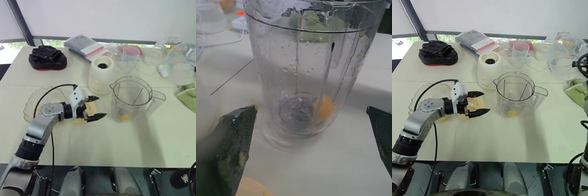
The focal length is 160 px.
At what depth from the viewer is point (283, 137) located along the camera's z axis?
227mm

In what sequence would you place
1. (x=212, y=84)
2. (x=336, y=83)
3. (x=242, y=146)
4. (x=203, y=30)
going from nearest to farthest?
(x=242, y=146), (x=336, y=83), (x=212, y=84), (x=203, y=30)

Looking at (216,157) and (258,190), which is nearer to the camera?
(216,157)

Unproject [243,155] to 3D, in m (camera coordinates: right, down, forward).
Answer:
(-0.024, 0.027, 0.076)

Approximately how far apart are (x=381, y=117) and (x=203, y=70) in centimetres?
36.2

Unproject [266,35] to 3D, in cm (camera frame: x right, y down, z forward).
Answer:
(-1.9, -4.3, 11.2)

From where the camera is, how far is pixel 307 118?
183 mm

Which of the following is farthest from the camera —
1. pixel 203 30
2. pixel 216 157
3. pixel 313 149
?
pixel 203 30

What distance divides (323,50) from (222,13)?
19.96 inches

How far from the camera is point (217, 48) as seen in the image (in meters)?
0.415

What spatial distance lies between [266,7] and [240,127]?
0.073m

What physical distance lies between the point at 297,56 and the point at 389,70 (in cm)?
34.9

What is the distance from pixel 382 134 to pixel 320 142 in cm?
14.7

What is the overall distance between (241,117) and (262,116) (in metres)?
0.181

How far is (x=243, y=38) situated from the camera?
1.551 ft

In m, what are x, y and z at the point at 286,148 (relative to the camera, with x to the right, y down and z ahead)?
(-0.010, 0.067, 0.215)

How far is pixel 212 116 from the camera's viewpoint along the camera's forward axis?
232mm

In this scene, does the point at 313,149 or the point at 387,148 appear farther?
the point at 313,149

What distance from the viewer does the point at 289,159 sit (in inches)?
7.97

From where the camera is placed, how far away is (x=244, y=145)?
0.253 feet

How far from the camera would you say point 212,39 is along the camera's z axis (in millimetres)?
450

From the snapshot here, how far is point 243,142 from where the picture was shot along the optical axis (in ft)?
0.251

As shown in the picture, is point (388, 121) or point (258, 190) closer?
point (388, 121)
